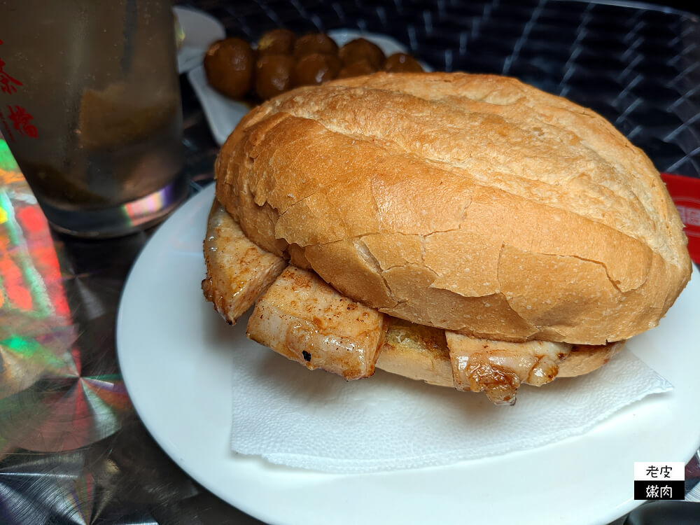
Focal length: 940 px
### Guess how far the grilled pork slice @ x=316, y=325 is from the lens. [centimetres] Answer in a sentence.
From the lens, the grilled pork slice @ x=316, y=325 is about 24.8 cm away.

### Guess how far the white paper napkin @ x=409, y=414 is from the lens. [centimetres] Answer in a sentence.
From the lens, the white paper napkin @ x=409, y=414 is about 26.1 cm away.

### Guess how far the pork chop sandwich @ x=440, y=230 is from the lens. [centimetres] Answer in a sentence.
From the lens, the pork chop sandwich @ x=440, y=230 is about 23.7 cm away.

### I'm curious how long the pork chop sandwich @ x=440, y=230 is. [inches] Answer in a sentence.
At full length, the pork chop sandwich @ x=440, y=230 measures close to 5.0 in.

